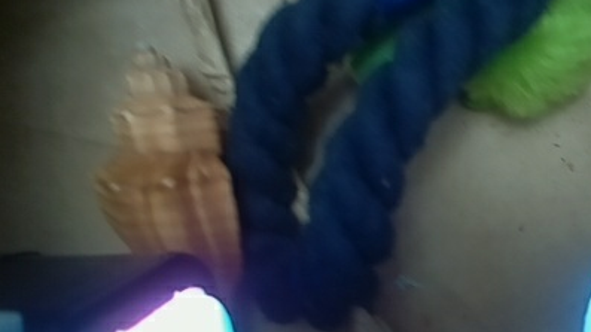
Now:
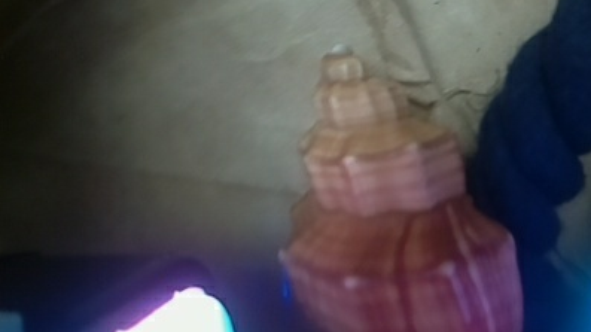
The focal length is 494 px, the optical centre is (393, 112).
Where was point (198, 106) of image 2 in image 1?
[70, 83]
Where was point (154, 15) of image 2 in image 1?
[46, 17]
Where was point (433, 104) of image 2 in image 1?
[228, 91]
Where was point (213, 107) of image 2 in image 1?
[80, 85]
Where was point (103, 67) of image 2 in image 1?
[7, 51]
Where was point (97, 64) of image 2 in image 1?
[3, 48]
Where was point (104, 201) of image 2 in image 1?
out of view
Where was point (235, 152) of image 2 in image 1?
[92, 117]
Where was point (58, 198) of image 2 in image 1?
out of view
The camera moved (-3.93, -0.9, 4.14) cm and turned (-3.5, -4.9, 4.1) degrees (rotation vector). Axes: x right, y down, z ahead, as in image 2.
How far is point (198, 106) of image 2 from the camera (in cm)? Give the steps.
Match in image 1: (70, 83)
Lens distortion: too large to triangulate
Depth ≈ 9.4 cm
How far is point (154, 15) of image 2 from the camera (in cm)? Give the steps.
Match in image 1: (46, 17)
Lens distortion: too large to triangulate
Depth ≈ 9.4 cm
